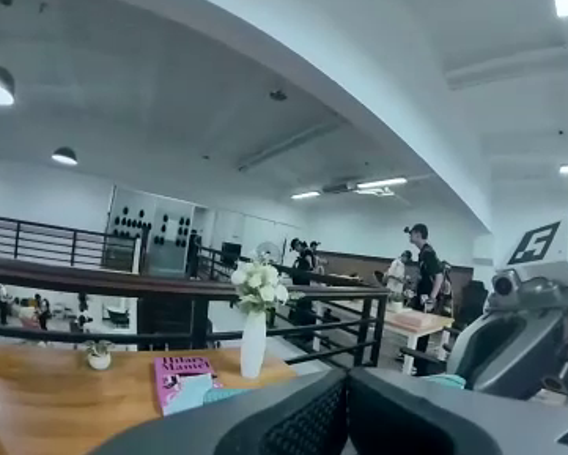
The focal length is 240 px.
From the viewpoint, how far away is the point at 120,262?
552.0 centimetres

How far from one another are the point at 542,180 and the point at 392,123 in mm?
4122

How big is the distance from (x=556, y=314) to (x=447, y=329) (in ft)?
6.55

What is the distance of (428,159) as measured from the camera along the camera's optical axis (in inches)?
73.18

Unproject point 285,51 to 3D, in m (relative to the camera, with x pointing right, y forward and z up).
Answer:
(-0.030, 1.085, 0.883)

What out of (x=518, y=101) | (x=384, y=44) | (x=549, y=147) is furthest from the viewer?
(x=549, y=147)

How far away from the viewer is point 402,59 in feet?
5.47

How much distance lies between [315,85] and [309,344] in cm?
248.3

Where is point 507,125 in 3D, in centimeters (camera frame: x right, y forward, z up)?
(305.8, 236.1, 160.6)

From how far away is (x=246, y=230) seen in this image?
17.657 feet

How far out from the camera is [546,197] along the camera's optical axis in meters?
2.70

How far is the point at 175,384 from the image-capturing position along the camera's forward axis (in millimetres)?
522

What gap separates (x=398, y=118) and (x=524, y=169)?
372.8cm

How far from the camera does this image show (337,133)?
13.152 ft

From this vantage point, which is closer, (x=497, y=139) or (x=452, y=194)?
(x=452, y=194)

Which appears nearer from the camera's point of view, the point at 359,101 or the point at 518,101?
the point at 359,101

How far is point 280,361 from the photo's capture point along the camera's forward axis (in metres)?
0.81

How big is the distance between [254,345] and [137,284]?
48.0cm

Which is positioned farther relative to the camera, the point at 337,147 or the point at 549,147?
the point at 337,147

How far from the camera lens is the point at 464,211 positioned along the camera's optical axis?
272.5 cm

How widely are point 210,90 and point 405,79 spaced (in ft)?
9.77

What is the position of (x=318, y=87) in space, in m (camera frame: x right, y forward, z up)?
(0.171, 1.305, 0.825)

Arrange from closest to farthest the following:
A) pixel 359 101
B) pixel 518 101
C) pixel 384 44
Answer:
pixel 359 101 → pixel 384 44 → pixel 518 101
